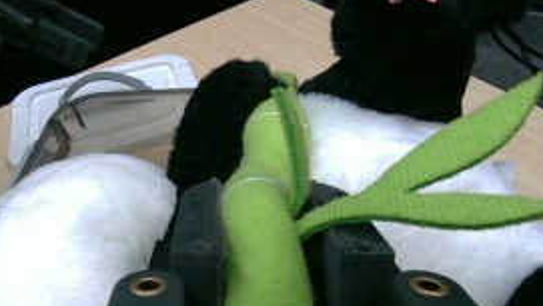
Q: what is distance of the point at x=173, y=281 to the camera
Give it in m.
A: 0.067 m.
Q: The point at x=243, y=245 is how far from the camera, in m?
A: 0.082 m.
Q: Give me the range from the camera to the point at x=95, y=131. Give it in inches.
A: 13.4 in.
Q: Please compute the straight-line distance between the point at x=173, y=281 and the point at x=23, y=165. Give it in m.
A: 0.288 m.
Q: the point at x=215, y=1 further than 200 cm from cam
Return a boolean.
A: False
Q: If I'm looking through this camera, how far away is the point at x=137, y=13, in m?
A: 1.176 m.
